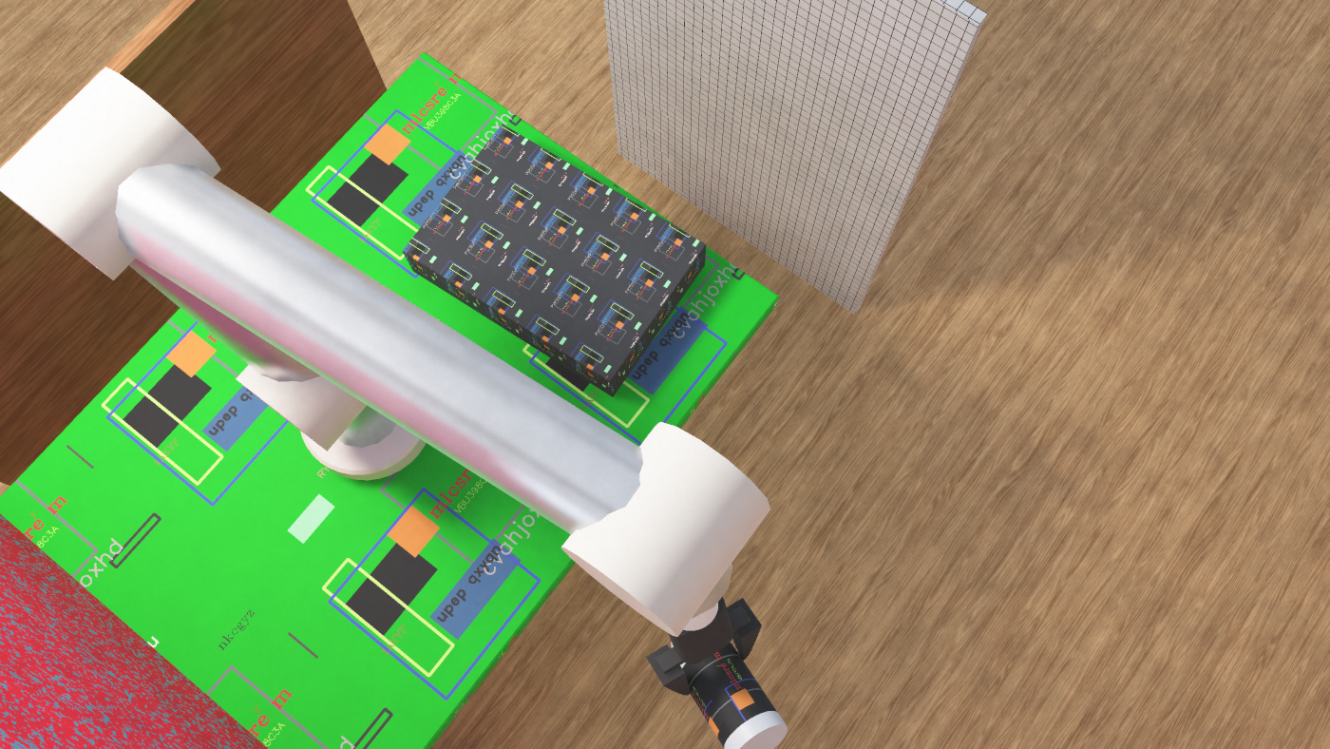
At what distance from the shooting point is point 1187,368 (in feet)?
6.882

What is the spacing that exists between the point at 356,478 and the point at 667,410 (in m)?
0.352

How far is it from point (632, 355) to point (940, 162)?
4.006 feet

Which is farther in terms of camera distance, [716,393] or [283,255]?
[716,393]

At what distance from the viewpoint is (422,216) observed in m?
1.345

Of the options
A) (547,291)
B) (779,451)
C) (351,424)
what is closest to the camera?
(351,424)

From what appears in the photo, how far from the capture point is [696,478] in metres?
0.801

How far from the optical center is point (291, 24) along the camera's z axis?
1.414 meters

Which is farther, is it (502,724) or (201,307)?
(502,724)

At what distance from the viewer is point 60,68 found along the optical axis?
2.316 metres

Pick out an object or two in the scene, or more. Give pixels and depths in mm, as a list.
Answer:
- bottle (733, 701): 1013 mm

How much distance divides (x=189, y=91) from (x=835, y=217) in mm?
1004

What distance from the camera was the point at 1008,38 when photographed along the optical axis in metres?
2.320

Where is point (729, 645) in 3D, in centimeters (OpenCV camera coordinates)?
(6.1, 25.6, 106.0)

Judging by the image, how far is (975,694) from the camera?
1.921m

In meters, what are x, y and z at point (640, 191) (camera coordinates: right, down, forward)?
(-0.048, -0.362, 2.219)

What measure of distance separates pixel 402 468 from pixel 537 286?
251 mm

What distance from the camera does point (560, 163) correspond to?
4.257 feet
